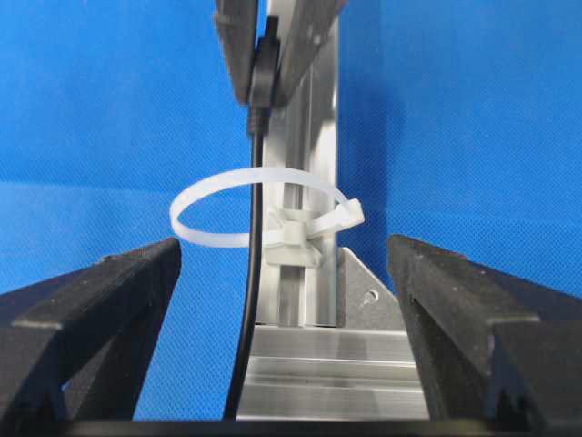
What depth does the camera see point [200, 158] at? Roughly is fine.
Depth: 0.25m.
Camera-to-point [14, 391] range? Roughly is fine.
It's about 0.07m away.
Which is farther away in this picture, point [304, 202] or point [85, 291]?
Point [304, 202] lies farther out.
does point [144, 133] exceed 0.53m in distance from the camera
nope
how far away is point [120, 85] from the camera in this shot
Roughly is fine.
0.26m from the camera.
